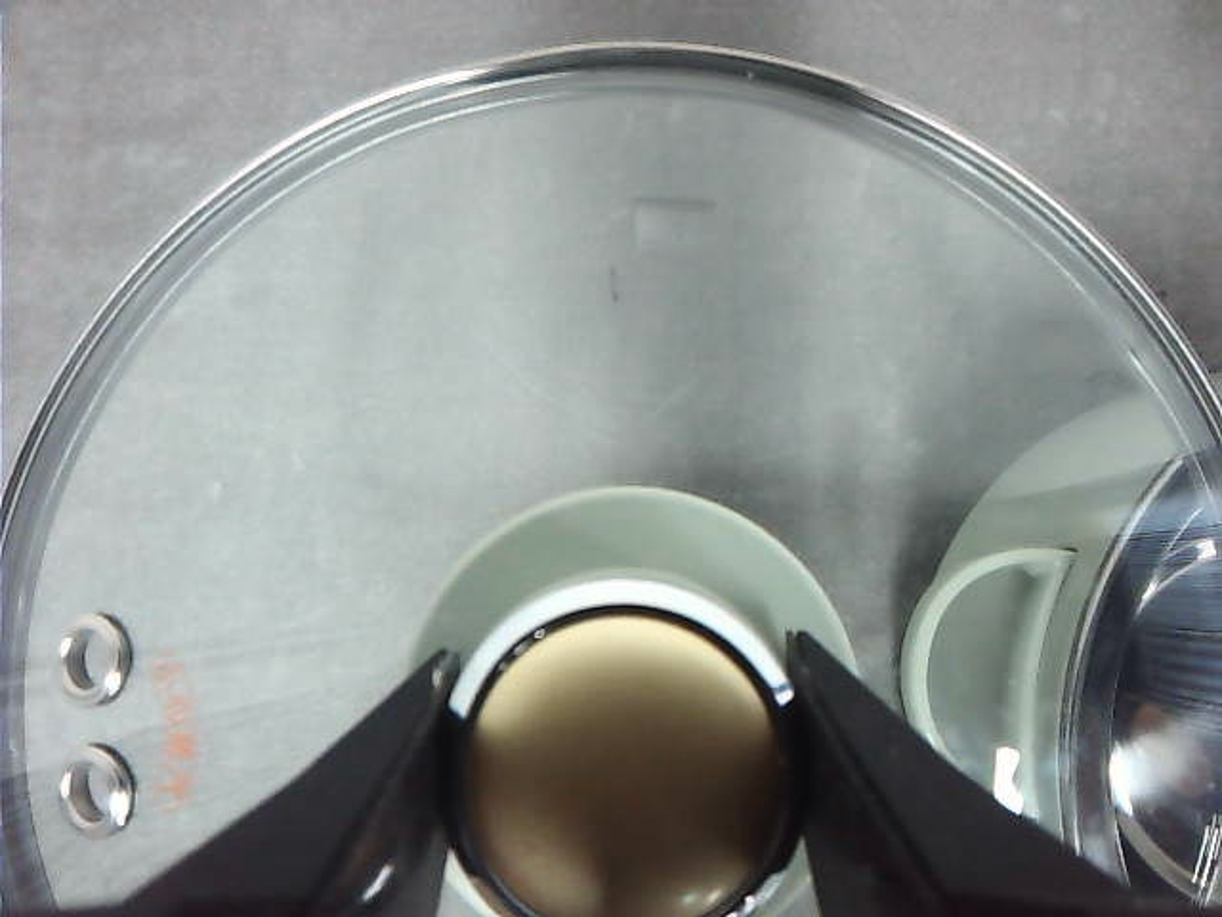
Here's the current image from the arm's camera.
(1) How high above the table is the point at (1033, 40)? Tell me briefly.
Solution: The point at (1033, 40) is 0.0 centimeters above the table.
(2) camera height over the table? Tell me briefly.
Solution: The camera is 36.7 centimeters above the table.
